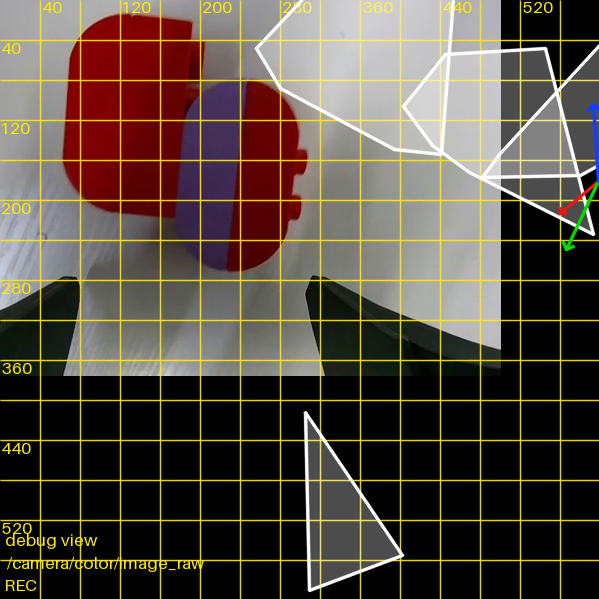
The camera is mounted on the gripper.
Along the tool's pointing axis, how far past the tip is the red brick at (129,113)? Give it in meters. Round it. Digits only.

0.03

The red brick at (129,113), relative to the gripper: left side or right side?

left

